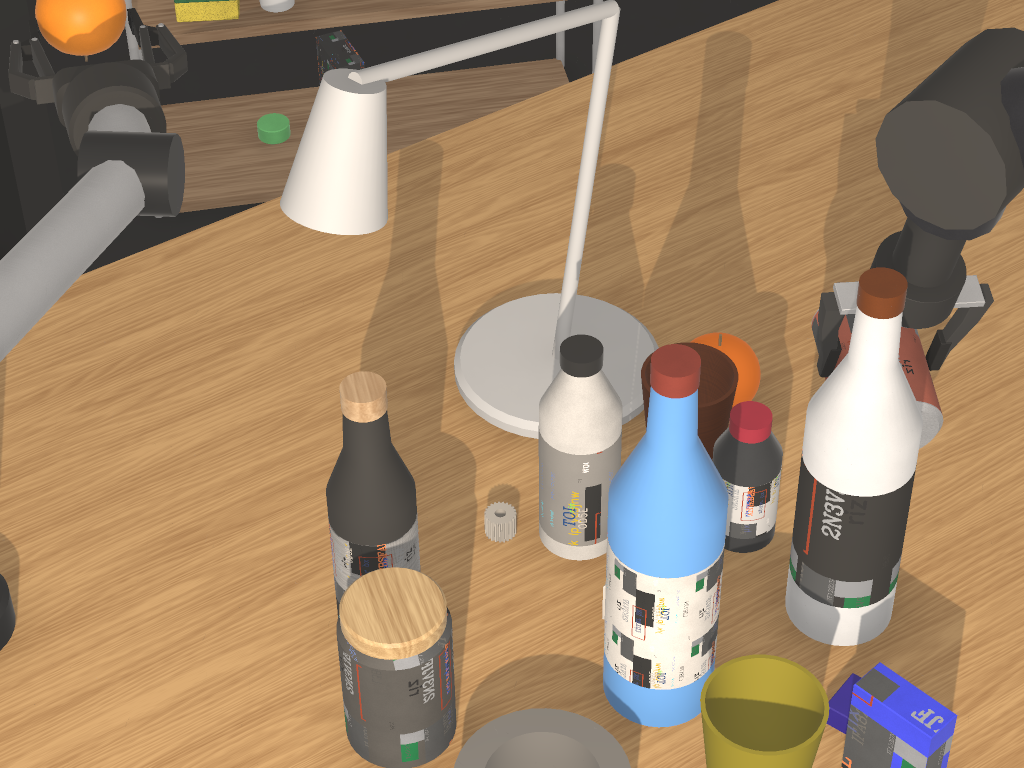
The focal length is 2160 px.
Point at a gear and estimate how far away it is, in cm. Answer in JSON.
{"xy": [500, 522], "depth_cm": 158.4}
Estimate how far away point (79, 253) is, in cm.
148.8
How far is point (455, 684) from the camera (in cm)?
149.7
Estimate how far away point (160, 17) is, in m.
2.974
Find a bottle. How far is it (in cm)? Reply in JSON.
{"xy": [369, 490], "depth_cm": 141.2}
